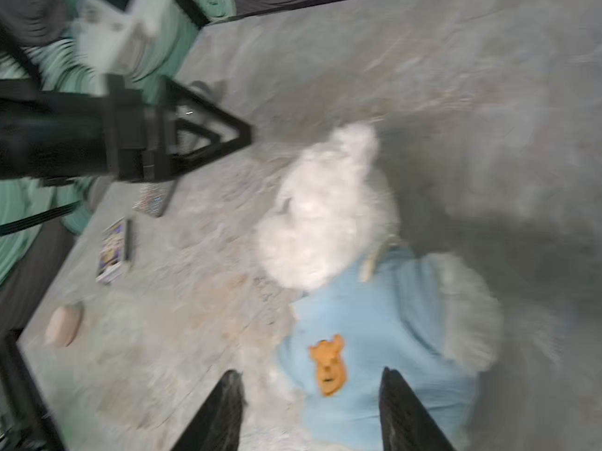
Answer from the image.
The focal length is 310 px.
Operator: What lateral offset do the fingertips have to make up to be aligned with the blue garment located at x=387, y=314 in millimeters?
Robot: Right: 46 mm.
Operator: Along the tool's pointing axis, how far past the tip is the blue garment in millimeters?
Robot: 72 mm.
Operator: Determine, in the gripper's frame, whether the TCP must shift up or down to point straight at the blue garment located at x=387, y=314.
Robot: Down.
